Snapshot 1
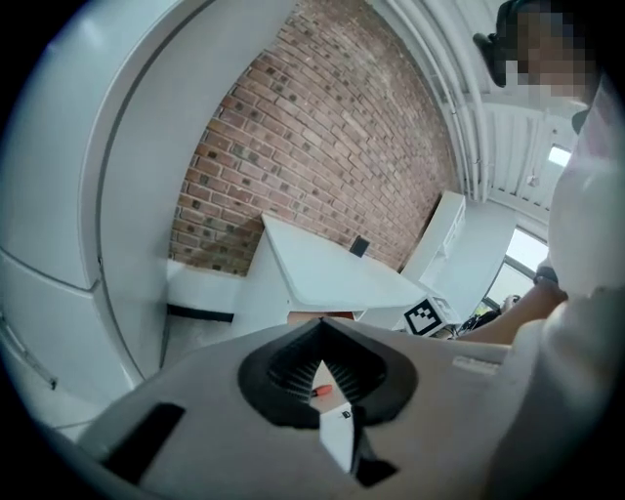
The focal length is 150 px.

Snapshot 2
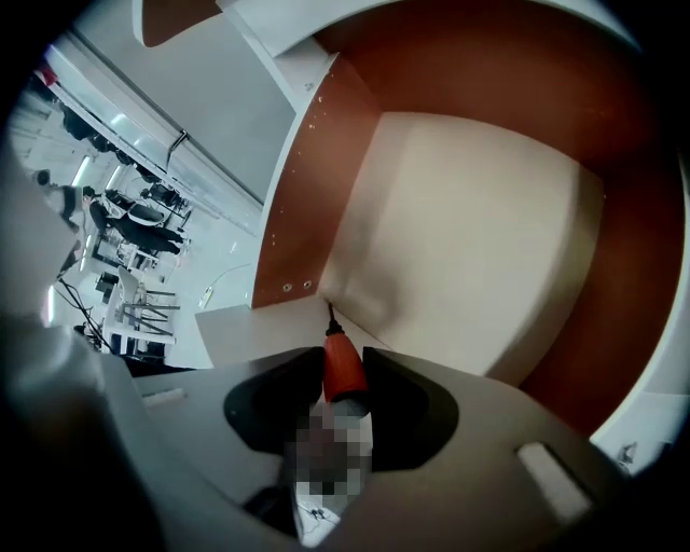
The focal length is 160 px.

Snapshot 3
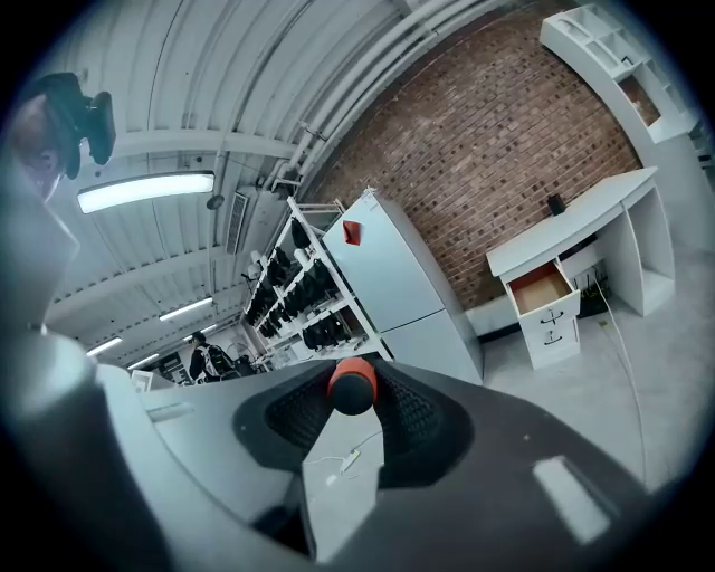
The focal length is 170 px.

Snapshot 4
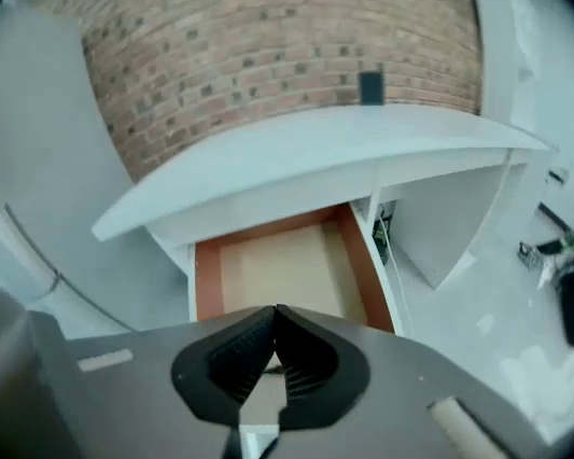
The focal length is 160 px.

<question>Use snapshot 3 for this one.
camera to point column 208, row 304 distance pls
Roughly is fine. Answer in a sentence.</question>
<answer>Relative to the camera, point column 208, row 304 sits at a depth of 3.27 metres.</answer>
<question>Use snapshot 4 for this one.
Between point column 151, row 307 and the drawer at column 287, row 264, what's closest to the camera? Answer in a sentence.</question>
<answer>Checking point column 151, row 307 against the drawer at column 287, row 264, the one with less depth is the drawer at column 287, row 264.</answer>
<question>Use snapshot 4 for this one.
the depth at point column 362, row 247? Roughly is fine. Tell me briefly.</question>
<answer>The camera depth at point column 362, row 247 is 0.27 metres.</answer>
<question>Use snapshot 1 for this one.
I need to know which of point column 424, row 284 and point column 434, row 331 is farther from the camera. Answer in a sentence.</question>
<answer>Seen from the camera, of point column 424, row 284 and point column 434, row 331 the further one is point column 424, row 284.</answer>
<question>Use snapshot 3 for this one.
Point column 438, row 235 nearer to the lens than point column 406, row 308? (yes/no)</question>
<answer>no</answer>
